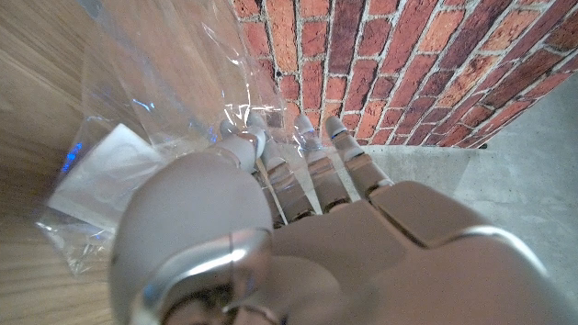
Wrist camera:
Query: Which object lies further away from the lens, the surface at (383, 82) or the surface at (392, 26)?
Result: The surface at (383, 82).
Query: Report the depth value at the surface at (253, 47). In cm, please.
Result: 50.7 cm.
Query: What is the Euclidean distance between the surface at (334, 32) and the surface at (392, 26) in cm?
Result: 12.2 cm.
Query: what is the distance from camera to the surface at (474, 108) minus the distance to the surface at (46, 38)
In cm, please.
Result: 52.5 cm.
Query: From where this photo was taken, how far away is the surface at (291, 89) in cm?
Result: 62.7 cm.
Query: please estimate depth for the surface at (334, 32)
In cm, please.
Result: 46.7 cm.
